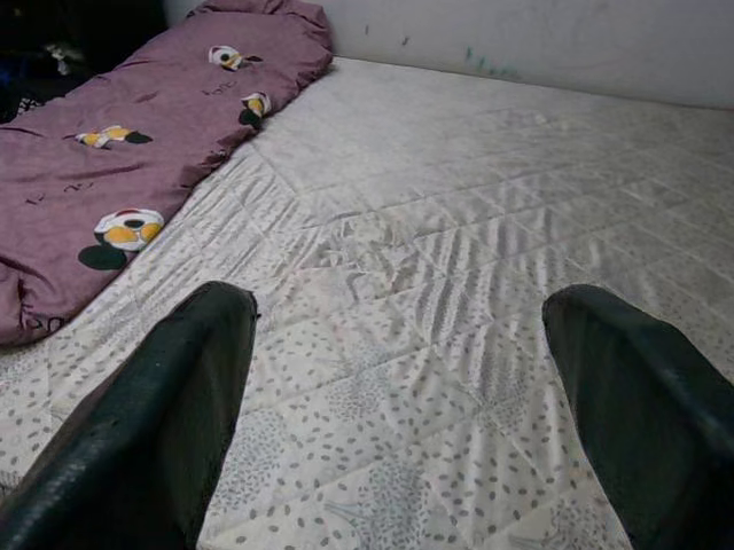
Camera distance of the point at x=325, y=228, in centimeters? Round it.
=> 71
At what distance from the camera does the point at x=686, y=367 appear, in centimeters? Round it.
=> 7
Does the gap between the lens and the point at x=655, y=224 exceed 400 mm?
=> yes
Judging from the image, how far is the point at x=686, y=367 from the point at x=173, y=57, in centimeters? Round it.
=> 135
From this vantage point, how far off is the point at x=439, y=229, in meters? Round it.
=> 0.73
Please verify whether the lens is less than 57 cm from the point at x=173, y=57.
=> no
